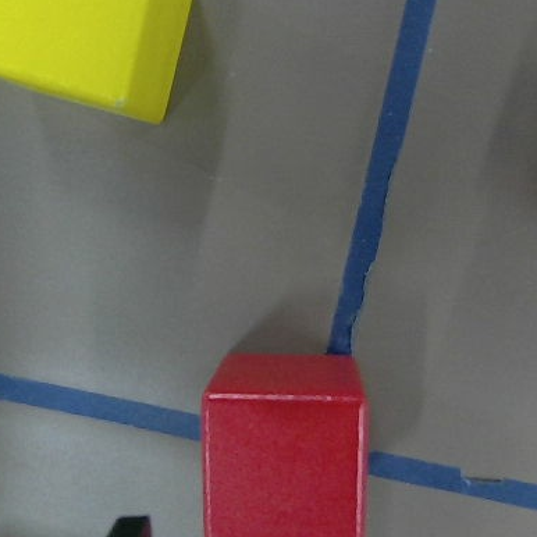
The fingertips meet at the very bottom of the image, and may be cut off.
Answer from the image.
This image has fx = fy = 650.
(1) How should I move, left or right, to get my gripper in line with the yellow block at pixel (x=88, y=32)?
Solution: left
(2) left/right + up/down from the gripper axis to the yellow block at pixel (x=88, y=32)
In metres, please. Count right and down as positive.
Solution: -0.068, -0.126
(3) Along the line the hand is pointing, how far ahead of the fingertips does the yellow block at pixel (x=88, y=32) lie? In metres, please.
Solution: 0.029
